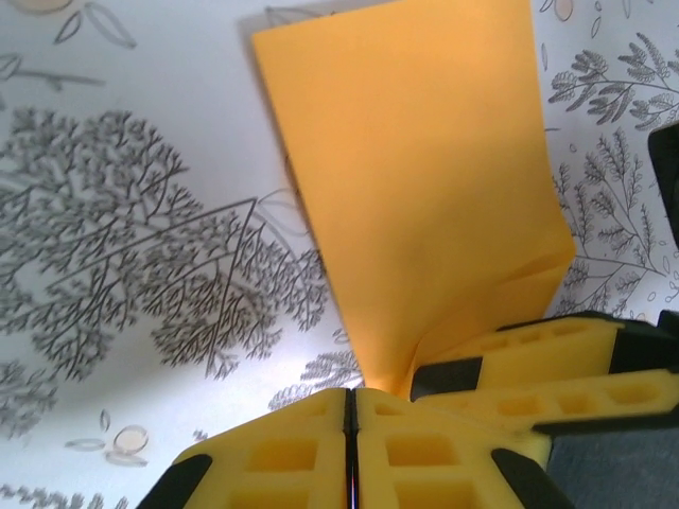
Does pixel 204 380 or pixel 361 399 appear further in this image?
pixel 204 380

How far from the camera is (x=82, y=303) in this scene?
93mm

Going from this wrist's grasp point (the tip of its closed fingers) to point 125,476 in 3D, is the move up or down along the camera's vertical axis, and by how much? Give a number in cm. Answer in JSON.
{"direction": "down", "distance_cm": 2.2}

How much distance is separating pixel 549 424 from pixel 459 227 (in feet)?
0.224

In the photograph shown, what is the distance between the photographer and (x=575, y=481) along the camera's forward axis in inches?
3.18

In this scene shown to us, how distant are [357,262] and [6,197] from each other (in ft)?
0.273

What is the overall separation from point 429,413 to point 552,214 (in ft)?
0.368

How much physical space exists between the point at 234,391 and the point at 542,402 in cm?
7.8

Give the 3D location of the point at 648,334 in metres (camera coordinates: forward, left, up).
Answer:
(0.120, -0.090, -0.023)

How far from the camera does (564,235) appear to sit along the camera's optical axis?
16.1 centimetres

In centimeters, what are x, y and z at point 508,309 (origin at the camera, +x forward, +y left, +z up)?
(15.5, -6.2, -2.0)

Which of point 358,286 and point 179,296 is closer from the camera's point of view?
point 179,296

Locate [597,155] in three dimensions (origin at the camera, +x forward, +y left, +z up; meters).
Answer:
(0.163, -0.101, 0.040)

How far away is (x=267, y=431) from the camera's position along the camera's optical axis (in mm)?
71

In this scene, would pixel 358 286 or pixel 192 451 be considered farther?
pixel 358 286

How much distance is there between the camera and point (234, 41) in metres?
0.097

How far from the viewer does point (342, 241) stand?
119mm

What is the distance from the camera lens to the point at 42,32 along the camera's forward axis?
3.19 inches

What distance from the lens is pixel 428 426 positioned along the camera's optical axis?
71 millimetres

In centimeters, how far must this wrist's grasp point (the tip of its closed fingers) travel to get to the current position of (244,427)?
2.9

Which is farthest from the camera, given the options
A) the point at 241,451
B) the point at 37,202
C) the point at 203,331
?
the point at 203,331

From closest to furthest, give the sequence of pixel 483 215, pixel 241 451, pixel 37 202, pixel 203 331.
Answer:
pixel 241 451 < pixel 37 202 < pixel 203 331 < pixel 483 215

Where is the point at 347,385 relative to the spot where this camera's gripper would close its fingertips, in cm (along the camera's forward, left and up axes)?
(3.5, 0.0, -0.6)

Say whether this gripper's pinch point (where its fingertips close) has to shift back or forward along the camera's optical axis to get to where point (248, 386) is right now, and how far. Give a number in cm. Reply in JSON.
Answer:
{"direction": "forward", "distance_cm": 2.1}

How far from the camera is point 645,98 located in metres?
0.170

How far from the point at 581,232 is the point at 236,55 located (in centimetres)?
14.6

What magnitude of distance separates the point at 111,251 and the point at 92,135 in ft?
0.084
